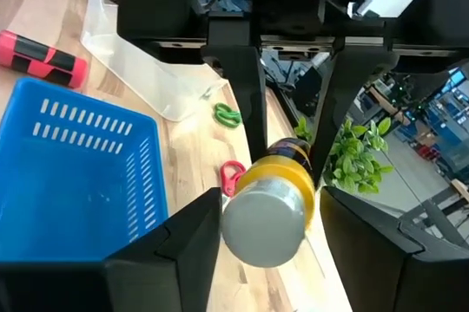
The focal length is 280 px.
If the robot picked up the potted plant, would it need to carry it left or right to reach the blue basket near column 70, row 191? left
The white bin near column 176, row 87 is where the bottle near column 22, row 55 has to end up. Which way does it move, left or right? right
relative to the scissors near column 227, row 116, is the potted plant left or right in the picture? right
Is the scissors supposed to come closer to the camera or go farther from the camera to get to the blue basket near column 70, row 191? closer
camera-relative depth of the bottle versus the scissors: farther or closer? closer
